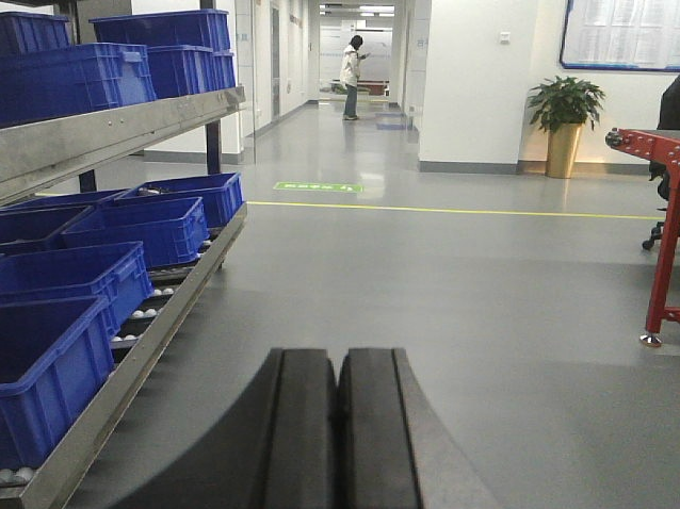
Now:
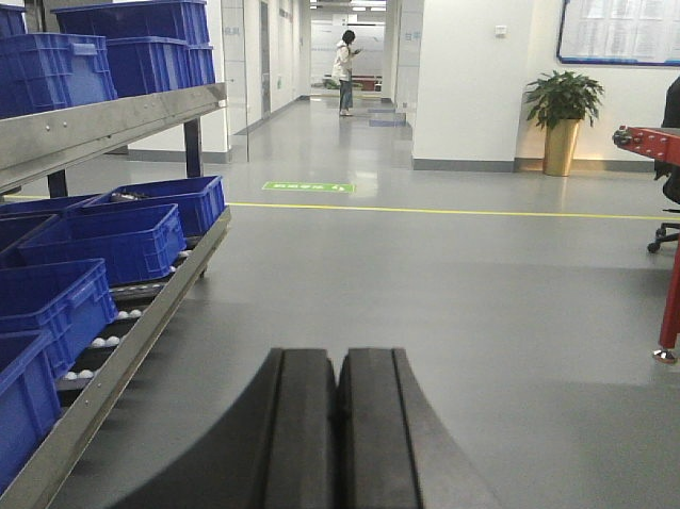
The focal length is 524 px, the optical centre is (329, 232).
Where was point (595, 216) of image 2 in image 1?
[594, 216]
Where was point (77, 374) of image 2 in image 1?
[122, 338]
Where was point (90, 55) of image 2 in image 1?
[136, 62]
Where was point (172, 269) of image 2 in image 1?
[197, 255]
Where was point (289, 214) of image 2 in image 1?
[300, 212]
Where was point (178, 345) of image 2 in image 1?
[201, 327]
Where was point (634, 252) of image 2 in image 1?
[630, 249]
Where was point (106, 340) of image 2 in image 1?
[144, 312]
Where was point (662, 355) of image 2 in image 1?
[648, 339]
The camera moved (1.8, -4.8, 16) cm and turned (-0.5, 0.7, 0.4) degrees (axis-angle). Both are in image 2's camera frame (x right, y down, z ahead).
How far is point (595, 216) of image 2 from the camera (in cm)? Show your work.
Same point in image 1: (594, 216)
Lens distortion: small
With the camera's turn undone = (594, 216) rotated by (0.5, -0.7, -0.4) degrees = (586, 210)
Parallax in x = 586 - 595 = -9 px, too small to triangulate
Estimated depth ~ 354.2 cm
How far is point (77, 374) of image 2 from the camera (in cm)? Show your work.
Same point in image 1: (122, 338)
Lens distortion: small
With the camera's turn undone = (122, 338) rotated by (0.5, -0.7, -0.4) degrees = (116, 335)
Parallax in x = 116 - 77 = 39 px
Pixels from centre = 116 - 329 = -213 px
Depth = (focal length * move right - pixels from centre * move ahead) / parallax = (524 * 1.8 - (-213) * 16) / 39 = (943.2 - (-3408)) / 39 = 4351.2 / 39 = 111.6 cm
